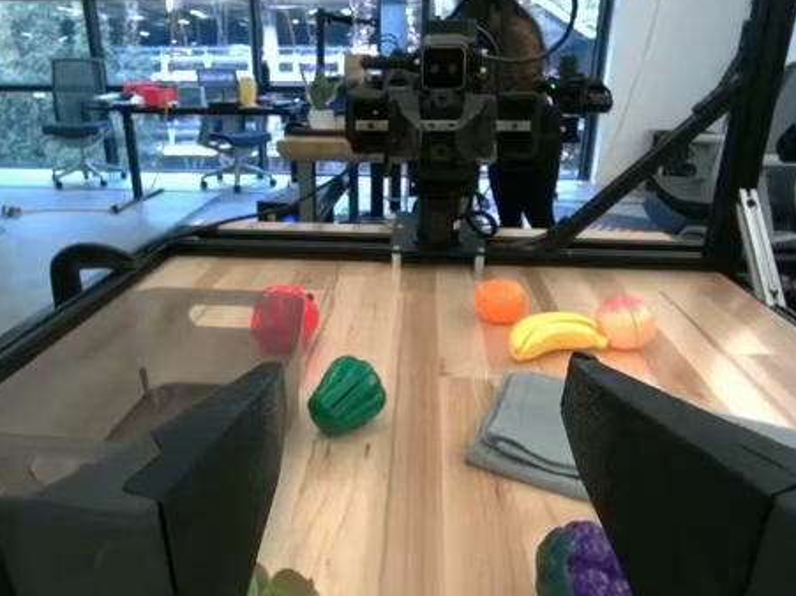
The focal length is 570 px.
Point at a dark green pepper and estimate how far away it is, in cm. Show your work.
Position in the image: (348, 399)
Edges: (318, 425), (373, 370)
Apparent size = sqrt((373 - 318)^2 + (425 - 370)^2) = 78 px
Real size: about 5.3 cm
Distance from the camera = focal length * real size / apparent size = 570 * 5.3 / 78 = 38.7 cm
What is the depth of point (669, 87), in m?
3.523
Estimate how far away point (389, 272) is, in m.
0.719
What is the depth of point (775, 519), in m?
0.056
